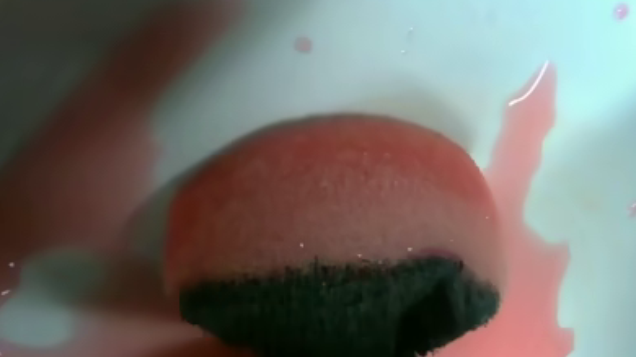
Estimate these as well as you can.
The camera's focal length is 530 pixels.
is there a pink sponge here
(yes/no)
Yes.
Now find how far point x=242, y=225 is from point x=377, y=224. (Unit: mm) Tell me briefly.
My estimate is 20 mm.
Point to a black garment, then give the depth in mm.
This photo doesn't show any black garment.
